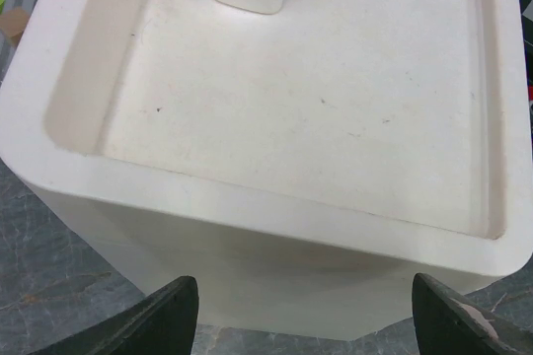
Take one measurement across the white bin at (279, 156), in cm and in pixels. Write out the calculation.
Physical span ~ 19.2 cm
Edge pixels: (8, 166), (531, 166)
Span in pixels = 531 - 8 = 523 px
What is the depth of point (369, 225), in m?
0.150
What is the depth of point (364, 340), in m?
0.395
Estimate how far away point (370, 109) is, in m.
0.190
